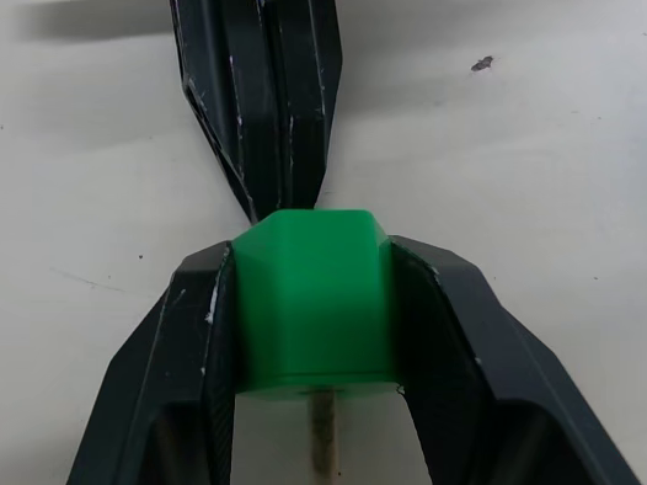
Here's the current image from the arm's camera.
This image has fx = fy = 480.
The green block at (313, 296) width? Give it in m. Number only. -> 0.026
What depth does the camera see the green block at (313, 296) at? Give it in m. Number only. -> 0.076
